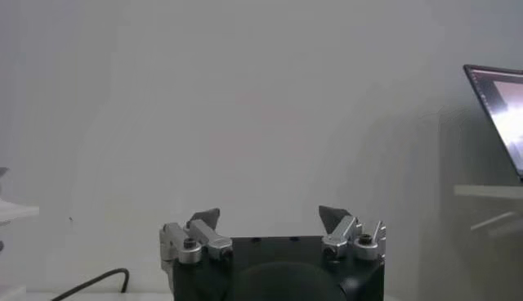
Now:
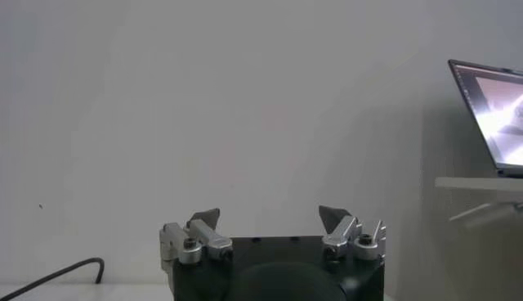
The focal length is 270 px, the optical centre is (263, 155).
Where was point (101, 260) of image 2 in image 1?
[126, 270]
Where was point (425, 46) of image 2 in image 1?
[439, 52]
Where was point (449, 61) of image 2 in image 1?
[465, 66]
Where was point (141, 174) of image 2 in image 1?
[163, 187]
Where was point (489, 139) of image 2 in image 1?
[509, 145]
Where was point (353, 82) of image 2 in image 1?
[366, 91]
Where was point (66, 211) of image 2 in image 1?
[94, 223]
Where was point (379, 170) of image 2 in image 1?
[396, 179]
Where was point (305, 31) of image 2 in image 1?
[317, 44]
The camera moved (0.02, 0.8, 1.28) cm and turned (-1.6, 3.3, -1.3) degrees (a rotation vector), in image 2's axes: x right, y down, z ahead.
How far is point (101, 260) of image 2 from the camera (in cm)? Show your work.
In image 1: (126, 270)
Lens distortion: small
Corrected for the turn = (126, 270) rotated by (1.6, -3.3, 1.3) degrees = (105, 261)
Parallax in x = 105 - 101 = 4 px, too small to triangulate
Estimated depth: about 46.9 cm
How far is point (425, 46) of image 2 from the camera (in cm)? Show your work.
In image 1: (439, 52)
Lens distortion: small
Corrected for the turn = (439, 52) rotated by (1.6, -3.3, 1.3) degrees = (422, 51)
Parallax in y = 51 - 46 = 5 px, too small to triangulate
Estimated depth: about 60.4 cm
